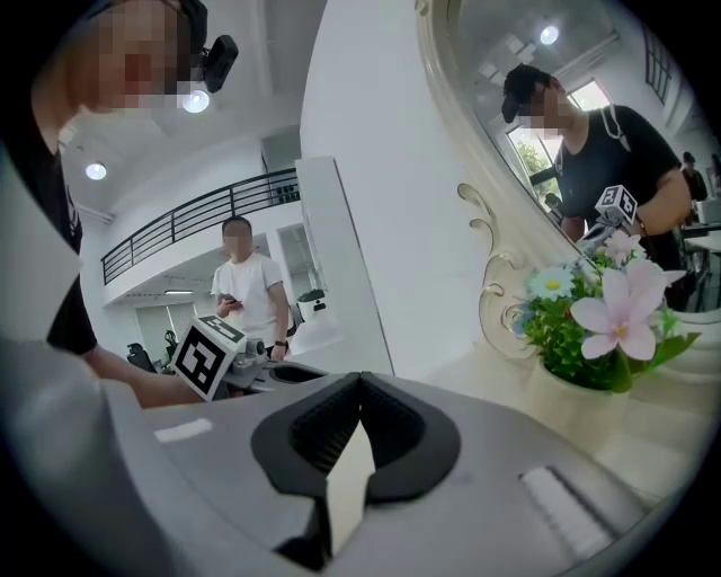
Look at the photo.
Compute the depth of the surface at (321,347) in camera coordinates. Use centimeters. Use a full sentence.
The surface at (321,347) has a depth from the camera of 98.1 cm.
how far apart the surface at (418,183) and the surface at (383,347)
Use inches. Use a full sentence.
The actual distance between the surface at (418,183) and the surface at (383,347) is close to 37.8 in.
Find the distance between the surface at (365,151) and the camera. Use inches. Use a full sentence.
The surface at (365,151) lies at roughly 22.5 in from the camera.
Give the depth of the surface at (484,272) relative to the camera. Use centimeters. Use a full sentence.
The estimated depth of the surface at (484,272) from the camera is 25.1 cm.
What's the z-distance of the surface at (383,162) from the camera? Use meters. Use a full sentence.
In camera coordinates, the surface at (383,162) has a depth of 0.486 m.
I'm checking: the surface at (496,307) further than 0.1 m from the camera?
Yep.
